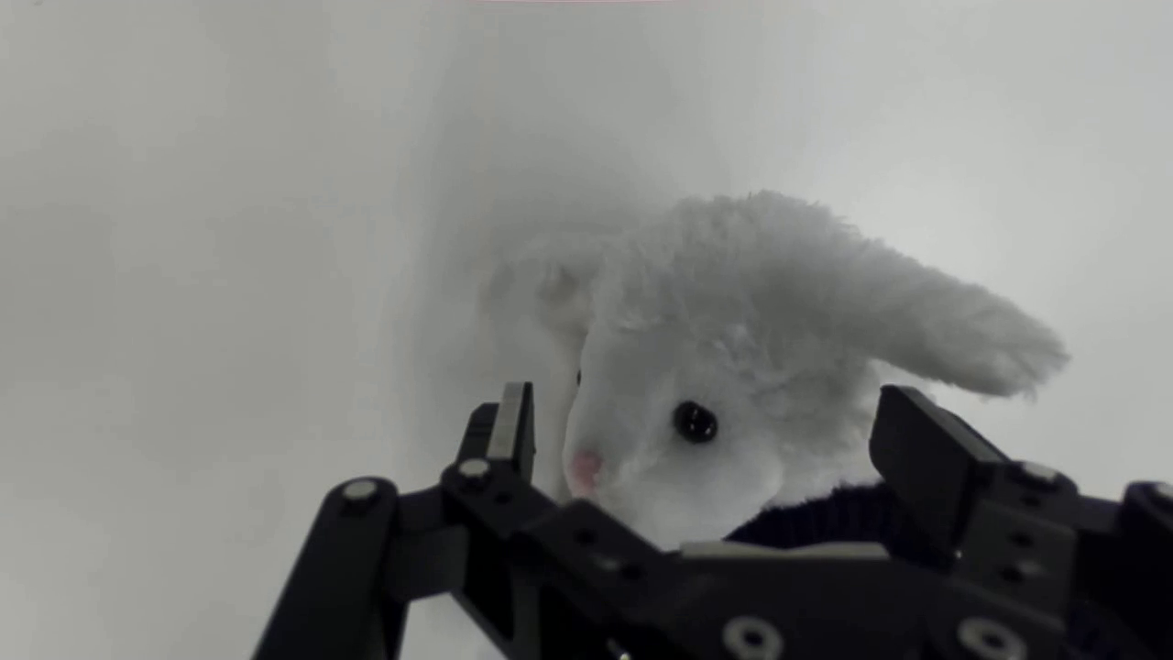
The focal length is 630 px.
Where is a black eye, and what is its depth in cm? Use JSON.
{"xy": [696, 423], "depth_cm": 16.8}
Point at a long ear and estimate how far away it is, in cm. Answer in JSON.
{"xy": [961, 326], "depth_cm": 12.4}
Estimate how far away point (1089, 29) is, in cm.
26.3
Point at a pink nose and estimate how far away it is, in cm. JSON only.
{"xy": [585, 468], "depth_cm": 17.7}
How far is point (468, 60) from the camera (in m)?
0.237
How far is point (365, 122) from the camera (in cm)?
23.6
